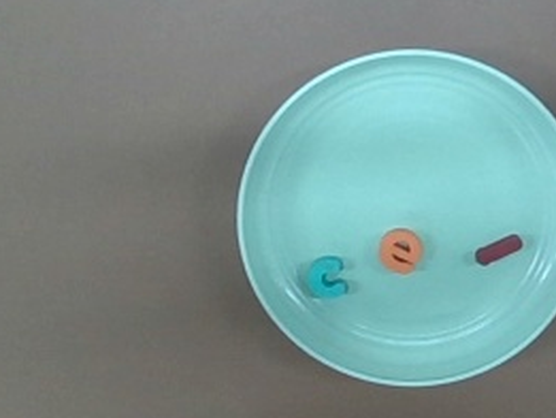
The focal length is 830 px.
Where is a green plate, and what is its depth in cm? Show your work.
Location: (431, 146)
Endpoints: (413, 52), (413, 384)
Apparent size = 384 - 52 = 332 px
Actual size ≈ 19.5 cm
Distance from the camera = focal length · actual size / apparent size = 830 · 19.5 / 332 = 48.8 cm
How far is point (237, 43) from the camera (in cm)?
46.7
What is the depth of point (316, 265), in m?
0.49
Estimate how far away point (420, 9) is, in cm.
46.2
